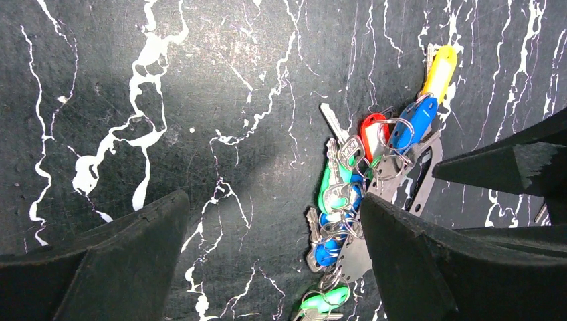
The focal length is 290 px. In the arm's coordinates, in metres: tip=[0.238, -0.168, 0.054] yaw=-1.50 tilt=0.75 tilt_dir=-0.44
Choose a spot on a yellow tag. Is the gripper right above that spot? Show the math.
Yellow tag: at (443, 66)
Spot straight below the gripper: (248, 177)
Gap right in the image: about 0.156 m
Gap up in the image: about 0.072 m
Image right, in the arm's axes = (cos(yaw), sin(yaw)) = (cos(-1.50), sin(-1.50)) = (0.071, -0.997)
Image up, in the arm's axes = (-sin(yaw), cos(yaw)) = (0.997, 0.071)
Move = gap right * image right + gap up * image up = 0.156 * (0.071, -0.997) + 0.072 * (0.997, 0.071) = (0.083, -0.150) m
New position = tip + move = (0.238, -0.168) + (0.083, -0.150) = (0.321, -0.318) m
Distance to move = sqrt(0.083^2 + (-0.150)^2) = 0.171 m
Lined up (within 0.02 m)? 0.171 >= 0.02, so no
